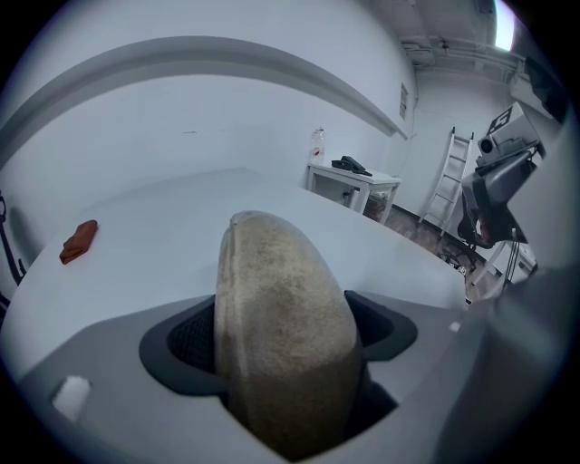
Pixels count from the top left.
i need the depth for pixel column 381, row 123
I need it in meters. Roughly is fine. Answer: 1.32
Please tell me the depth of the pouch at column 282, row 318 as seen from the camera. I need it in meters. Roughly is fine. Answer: 0.05
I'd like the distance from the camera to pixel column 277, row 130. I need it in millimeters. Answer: 788
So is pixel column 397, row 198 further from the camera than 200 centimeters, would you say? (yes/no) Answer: Yes
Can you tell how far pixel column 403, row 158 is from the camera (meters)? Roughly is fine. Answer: 1.98
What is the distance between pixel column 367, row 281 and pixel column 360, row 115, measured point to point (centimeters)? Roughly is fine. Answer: 170
